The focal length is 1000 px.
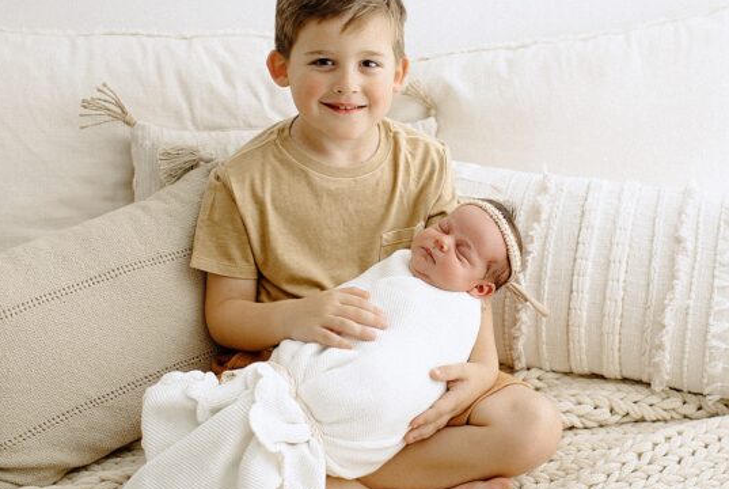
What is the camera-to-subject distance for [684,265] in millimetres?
1273

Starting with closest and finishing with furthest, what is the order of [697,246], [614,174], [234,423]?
[234,423]
[697,246]
[614,174]

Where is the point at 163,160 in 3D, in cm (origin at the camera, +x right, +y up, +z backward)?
(-27, 12, -141)

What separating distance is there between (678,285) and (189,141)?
70 centimetres

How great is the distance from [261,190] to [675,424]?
607mm

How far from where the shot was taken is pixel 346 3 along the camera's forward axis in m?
1.19

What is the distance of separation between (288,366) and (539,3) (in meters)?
0.93

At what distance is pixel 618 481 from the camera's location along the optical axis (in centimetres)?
117

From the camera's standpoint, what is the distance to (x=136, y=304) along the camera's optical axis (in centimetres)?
128

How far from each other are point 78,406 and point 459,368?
448 millimetres

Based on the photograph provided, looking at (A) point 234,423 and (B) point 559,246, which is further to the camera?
(B) point 559,246

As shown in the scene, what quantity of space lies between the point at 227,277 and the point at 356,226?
0.58 feet

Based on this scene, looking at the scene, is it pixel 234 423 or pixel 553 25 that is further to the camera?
pixel 553 25

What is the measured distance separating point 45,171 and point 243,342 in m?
0.45

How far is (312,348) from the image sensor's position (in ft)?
3.80

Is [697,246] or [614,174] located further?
[614,174]

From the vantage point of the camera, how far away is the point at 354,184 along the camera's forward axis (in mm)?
1314

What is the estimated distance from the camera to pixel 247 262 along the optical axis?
4.28 feet

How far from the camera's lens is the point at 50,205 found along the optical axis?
4.92 feet

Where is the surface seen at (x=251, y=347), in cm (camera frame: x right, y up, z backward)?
(-14, -12, -126)

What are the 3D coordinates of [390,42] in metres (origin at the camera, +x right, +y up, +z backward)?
(0.03, 0.25, -1.24)

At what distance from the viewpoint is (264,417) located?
3.48 feet

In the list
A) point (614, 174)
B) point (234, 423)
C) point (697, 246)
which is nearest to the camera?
point (234, 423)
